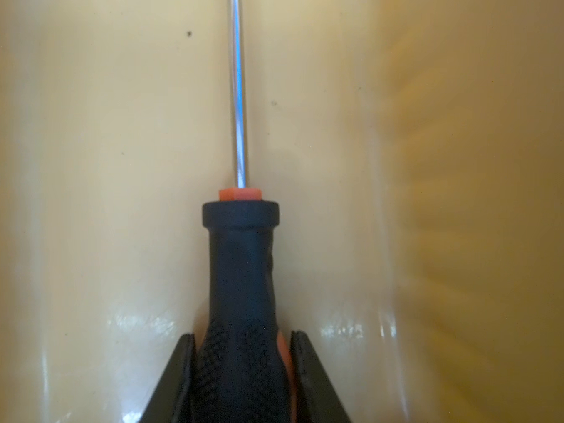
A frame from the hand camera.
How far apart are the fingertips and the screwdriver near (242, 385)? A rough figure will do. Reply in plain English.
roughly 23mm
